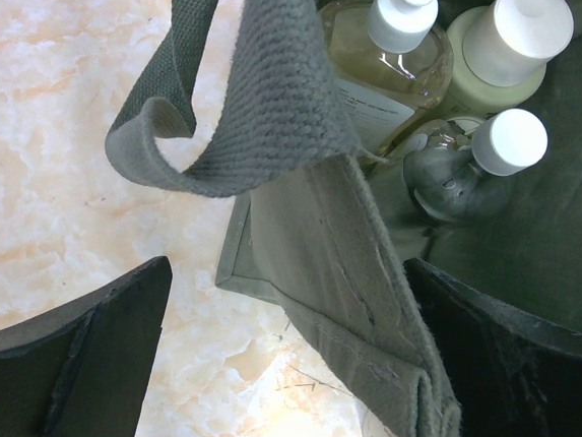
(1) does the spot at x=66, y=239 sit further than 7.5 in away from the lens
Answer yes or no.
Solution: Yes.
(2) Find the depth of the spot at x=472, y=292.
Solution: ~10.8 cm.
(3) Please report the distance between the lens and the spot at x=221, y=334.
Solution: ~32.8 cm.
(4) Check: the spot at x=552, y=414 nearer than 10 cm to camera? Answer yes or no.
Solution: Yes.
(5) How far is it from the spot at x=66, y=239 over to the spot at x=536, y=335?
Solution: ~34.5 cm.
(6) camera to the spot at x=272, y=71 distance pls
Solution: ~6.6 cm.
